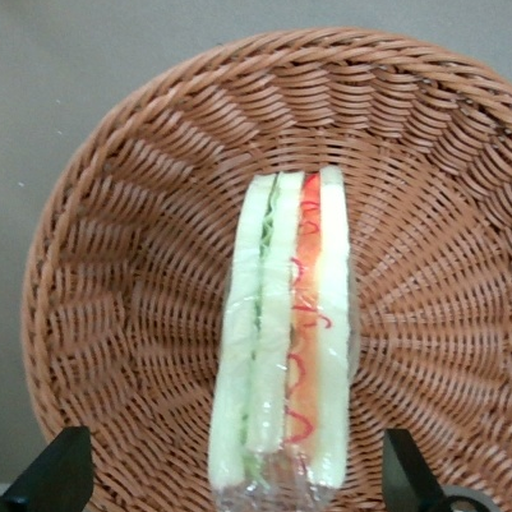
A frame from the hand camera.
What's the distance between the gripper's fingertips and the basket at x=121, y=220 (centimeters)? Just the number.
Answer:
14.7
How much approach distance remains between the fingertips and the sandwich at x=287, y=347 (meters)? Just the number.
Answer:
0.027
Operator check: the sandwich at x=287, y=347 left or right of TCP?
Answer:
right
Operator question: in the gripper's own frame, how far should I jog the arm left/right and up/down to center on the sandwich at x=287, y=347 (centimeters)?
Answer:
right: 1.6 / up: 2.2
